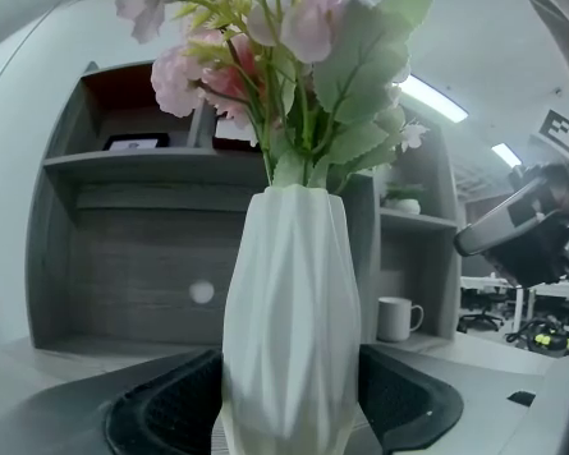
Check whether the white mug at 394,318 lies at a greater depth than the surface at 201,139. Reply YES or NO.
YES
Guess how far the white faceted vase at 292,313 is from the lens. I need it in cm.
I'd estimate 6.1 cm.
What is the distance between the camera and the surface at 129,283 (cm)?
Looks like 32.0 cm.
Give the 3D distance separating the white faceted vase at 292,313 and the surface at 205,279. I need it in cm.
34.8 cm
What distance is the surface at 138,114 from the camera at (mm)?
382 mm or so.
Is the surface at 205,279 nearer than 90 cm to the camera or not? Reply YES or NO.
YES
